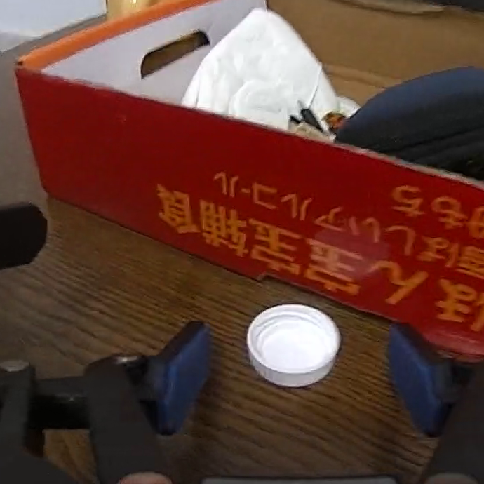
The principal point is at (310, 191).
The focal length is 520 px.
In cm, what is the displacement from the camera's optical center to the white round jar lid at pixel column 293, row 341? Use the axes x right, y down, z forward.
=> -0.2, 4.3, 16.6
